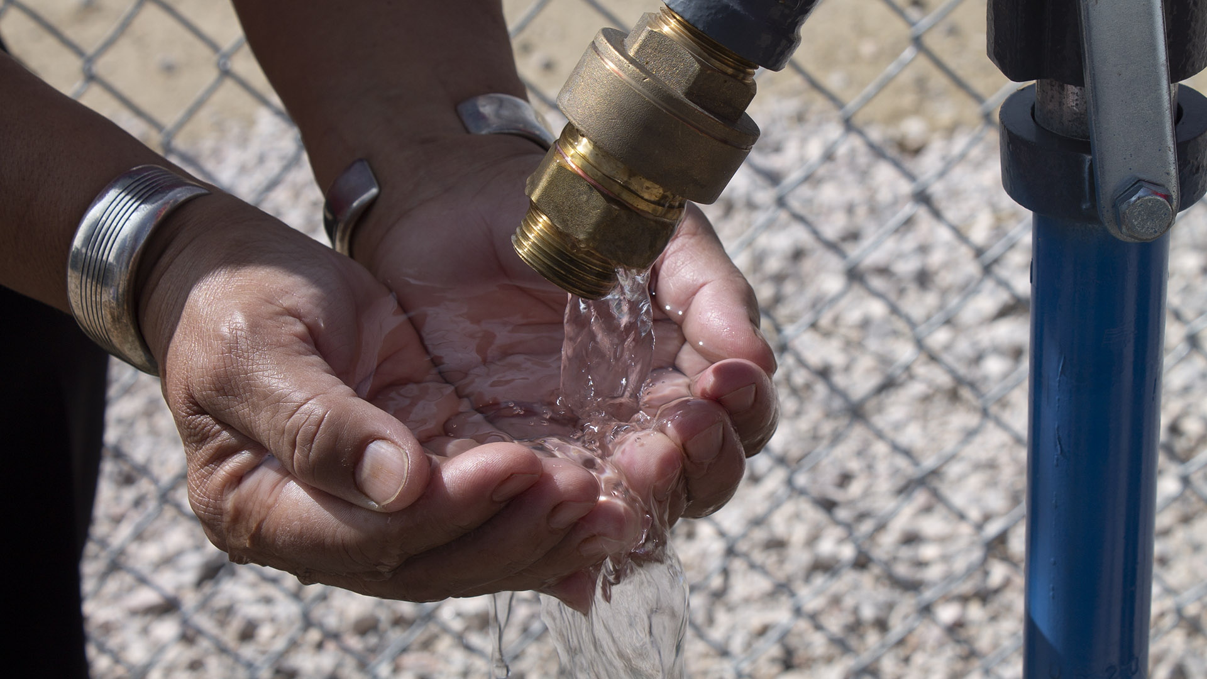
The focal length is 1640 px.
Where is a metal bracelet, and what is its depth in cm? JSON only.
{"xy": [368, 187], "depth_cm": 45.8}
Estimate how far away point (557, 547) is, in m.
0.36
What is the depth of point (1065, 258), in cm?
32.8
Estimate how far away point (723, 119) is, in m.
0.32
